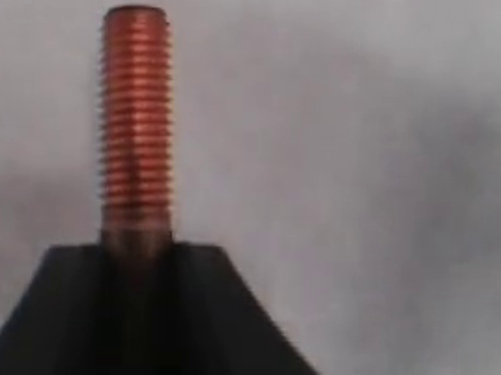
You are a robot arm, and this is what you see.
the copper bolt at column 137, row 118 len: 2.7 cm
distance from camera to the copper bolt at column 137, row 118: 11.0 cm
